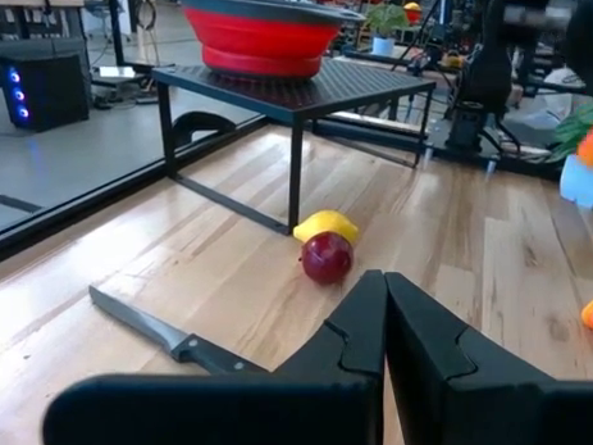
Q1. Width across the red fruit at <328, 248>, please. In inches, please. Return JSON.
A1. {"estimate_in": 1.8}

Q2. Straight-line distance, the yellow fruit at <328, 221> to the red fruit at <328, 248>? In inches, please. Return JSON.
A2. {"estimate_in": 2.1}

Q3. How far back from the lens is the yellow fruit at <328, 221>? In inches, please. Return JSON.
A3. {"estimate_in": 16.4}

